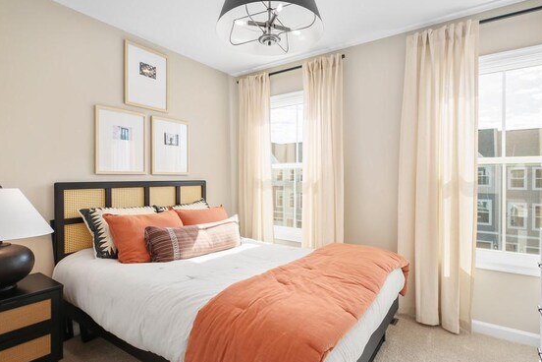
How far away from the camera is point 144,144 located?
3.03 m

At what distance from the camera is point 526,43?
2.42 m

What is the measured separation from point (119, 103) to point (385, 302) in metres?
2.82

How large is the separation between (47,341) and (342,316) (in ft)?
6.05

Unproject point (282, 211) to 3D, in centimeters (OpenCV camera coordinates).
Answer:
(14, 39, 388)

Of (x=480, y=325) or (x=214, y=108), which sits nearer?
(x=480, y=325)

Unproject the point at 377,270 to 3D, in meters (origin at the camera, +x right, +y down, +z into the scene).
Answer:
(0.70, 0.59, 1.98)

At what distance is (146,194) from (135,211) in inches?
14.1

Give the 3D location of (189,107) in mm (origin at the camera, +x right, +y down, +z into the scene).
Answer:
(-996, -886, 3521)

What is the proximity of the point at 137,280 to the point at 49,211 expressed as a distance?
1151 mm

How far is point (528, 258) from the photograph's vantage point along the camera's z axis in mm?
2525

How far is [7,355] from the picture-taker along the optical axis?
167 centimetres

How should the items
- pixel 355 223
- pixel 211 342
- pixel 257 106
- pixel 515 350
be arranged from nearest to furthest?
pixel 211 342 < pixel 515 350 < pixel 355 223 < pixel 257 106

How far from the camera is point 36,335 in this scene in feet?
5.85

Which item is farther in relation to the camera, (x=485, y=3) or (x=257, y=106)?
(x=257, y=106)

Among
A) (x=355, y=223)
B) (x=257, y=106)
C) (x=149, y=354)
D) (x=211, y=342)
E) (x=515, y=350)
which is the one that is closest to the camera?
(x=211, y=342)

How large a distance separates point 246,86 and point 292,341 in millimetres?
3376

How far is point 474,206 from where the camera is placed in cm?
252

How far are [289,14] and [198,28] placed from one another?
4.92 feet

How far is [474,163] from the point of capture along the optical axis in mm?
2514

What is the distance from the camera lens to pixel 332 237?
10.5 feet

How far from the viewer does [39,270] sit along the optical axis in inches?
90.2
